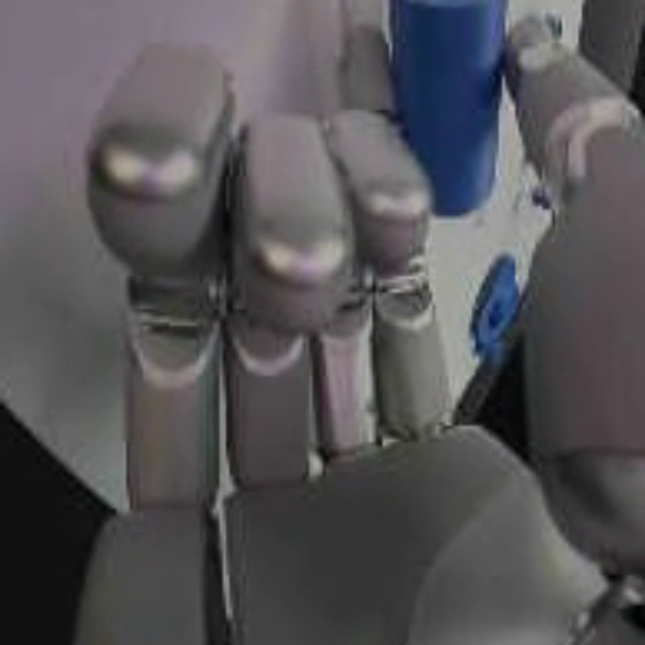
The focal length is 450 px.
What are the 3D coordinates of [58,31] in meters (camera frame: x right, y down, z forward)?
(-0.056, -0.041, 0.076)

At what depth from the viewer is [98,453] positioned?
13.1 centimetres

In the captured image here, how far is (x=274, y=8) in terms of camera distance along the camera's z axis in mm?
105

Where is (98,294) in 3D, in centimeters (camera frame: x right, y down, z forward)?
(-5.7, -0.3, 11.0)

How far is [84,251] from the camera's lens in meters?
0.102

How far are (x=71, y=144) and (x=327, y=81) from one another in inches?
2.93

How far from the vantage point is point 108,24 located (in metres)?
0.082

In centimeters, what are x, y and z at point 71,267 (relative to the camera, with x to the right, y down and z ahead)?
(-6.0, -0.7, 10.2)

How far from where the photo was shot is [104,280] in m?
0.109

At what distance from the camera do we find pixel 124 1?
0.081 meters

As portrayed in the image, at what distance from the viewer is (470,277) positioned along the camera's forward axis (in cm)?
28.1

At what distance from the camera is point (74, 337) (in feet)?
0.361

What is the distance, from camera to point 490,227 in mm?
270
